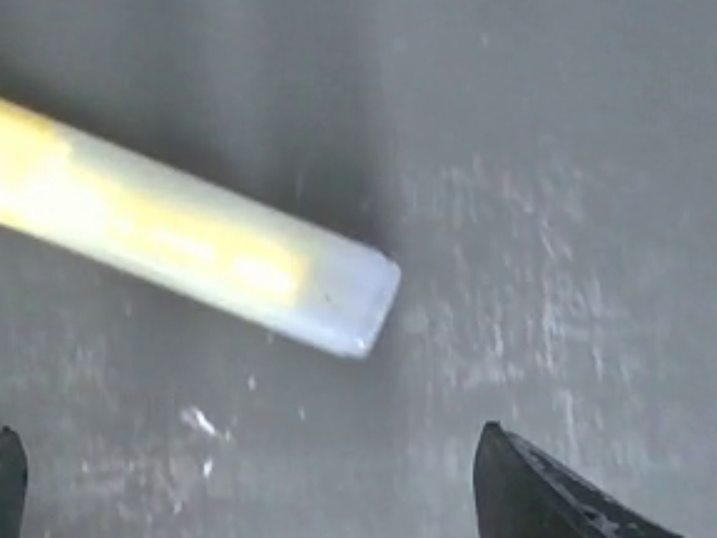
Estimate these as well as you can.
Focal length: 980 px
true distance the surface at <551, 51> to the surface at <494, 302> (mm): 55
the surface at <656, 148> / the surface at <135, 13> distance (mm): 114
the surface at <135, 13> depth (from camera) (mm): 204
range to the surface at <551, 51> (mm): 211
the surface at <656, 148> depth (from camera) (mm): 216
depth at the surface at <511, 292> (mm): 219
